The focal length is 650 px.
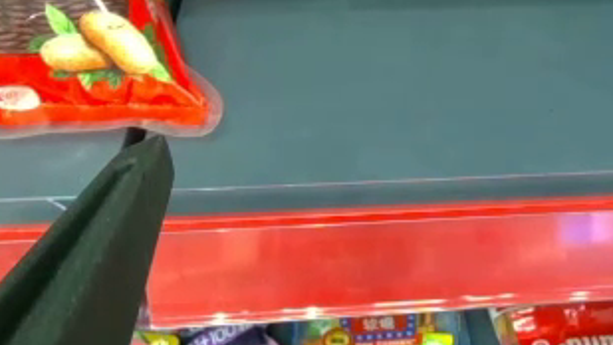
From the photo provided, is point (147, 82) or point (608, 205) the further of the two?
point (147, 82)

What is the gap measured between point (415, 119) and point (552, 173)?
0.057 m

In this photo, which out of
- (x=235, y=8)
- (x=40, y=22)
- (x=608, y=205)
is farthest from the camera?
(x=235, y=8)

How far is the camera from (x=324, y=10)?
0.320 metres

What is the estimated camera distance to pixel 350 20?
313 mm

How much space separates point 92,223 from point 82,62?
16.5 centimetres

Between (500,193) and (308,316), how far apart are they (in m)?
0.082

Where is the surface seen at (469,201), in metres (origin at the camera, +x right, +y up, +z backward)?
(0.057, -0.010, -0.222)

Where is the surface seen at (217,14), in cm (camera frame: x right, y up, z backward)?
(-4.2, 7.6, -32.3)

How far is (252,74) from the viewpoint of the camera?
0.284m

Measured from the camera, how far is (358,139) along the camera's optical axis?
247 mm

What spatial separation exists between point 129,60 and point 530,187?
155 mm

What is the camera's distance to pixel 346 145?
0.246 meters

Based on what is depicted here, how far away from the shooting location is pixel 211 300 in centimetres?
23.5

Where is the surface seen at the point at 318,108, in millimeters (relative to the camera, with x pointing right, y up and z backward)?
(5, 25, -264)

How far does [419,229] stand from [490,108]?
6.8 centimetres

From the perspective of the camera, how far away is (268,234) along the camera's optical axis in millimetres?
223

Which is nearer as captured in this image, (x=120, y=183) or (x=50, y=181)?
(x=120, y=183)

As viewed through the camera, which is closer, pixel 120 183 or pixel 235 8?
pixel 120 183

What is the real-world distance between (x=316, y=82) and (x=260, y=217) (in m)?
0.077

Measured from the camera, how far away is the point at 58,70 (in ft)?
0.842

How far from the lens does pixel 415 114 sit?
25.7 centimetres

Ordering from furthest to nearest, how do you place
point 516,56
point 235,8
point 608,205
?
point 235,8 > point 516,56 > point 608,205
